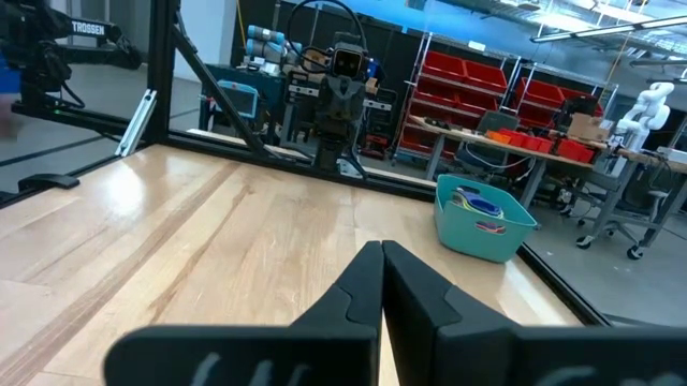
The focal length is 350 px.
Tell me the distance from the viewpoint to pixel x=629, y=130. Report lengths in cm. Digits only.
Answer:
284.0
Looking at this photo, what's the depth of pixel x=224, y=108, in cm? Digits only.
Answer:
67.9
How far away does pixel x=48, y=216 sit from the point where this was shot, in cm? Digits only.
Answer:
39.1
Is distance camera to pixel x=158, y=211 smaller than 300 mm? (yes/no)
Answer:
no
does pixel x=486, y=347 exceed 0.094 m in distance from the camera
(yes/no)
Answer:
no
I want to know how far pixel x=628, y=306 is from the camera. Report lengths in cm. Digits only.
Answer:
231.7
